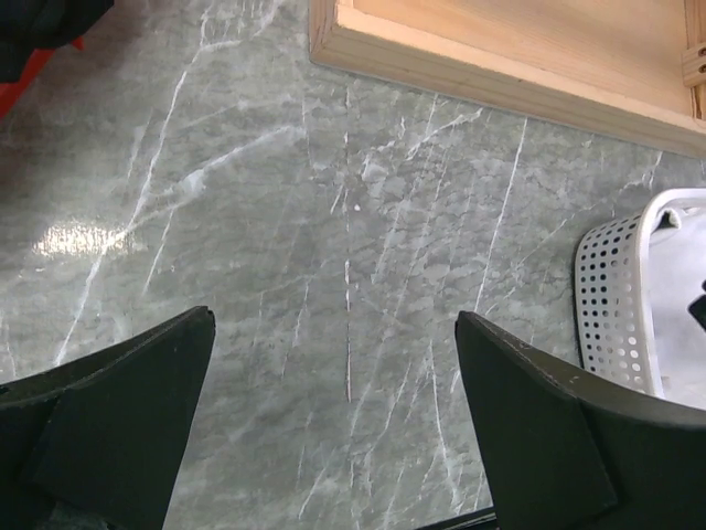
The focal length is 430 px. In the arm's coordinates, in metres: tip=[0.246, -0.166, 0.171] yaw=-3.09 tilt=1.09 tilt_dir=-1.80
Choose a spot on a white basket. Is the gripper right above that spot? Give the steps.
White basket: at (613, 311)
Going straight down, the gripper lands at: (230, 320)
Error right in the image ≈ 0.326 m
Error up in the image ≈ 0.014 m
Image right, in the arm's axes = (cos(yaw), sin(yaw)) = (cos(-3.09), sin(-3.09)) = (-0.999, -0.052)
Image up, in the arm's axes = (-sin(yaw), cos(yaw)) = (0.052, -0.999)
Move = error right × image right + error up × image up = 0.326 × (-0.999, -0.052) + 0.014 × (0.052, -0.999) = (-0.325, -0.031) m
Goal = tip + move = (0.246, -0.166) + (-0.325, -0.031) = (-0.079, -0.197) m
Length of the move = √((-0.325)² + (-0.031)²) = 0.326 m
Lined up (within 0.02 m)? 0.326 ≥ 0.02, so no
